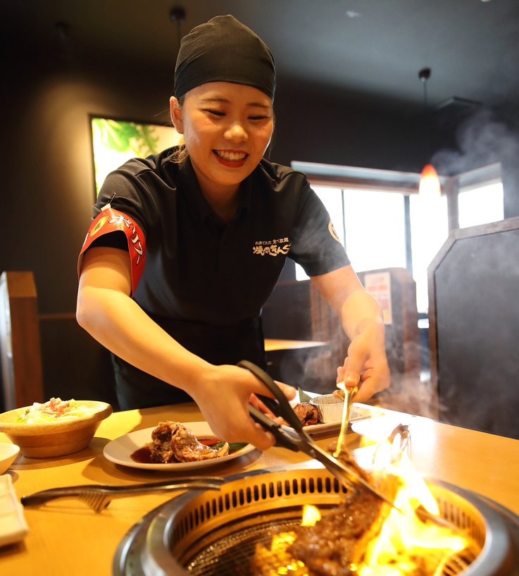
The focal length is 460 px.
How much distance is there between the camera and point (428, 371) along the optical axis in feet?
16.8

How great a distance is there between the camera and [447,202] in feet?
24.0

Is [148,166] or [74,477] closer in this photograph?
[74,477]

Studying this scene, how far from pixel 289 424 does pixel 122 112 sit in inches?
177

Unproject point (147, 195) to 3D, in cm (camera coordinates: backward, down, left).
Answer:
(-127, -25, 31)

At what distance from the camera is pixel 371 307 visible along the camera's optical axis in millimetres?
1270

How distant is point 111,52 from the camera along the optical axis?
432 centimetres

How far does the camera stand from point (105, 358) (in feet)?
13.4

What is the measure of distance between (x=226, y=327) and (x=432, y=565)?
44.8 inches

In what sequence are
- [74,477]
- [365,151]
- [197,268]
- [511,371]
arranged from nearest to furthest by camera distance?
[74,477]
[197,268]
[511,371]
[365,151]

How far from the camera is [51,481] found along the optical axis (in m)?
0.82

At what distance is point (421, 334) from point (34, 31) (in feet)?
16.3

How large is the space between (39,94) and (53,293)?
5.93 feet

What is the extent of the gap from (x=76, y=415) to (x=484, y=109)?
6631 mm

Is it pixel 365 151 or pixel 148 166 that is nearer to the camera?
pixel 148 166

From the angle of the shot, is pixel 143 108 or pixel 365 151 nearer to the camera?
pixel 143 108

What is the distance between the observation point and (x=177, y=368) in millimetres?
764

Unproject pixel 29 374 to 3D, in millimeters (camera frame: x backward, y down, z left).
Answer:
(-2559, 477, 1278)

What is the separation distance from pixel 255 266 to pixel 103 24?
349cm

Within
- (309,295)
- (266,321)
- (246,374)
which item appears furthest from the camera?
(266,321)

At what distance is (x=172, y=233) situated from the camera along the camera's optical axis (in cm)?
137

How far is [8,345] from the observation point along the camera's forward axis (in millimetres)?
2701

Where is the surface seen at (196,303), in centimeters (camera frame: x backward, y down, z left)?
(-149, 5, 21)
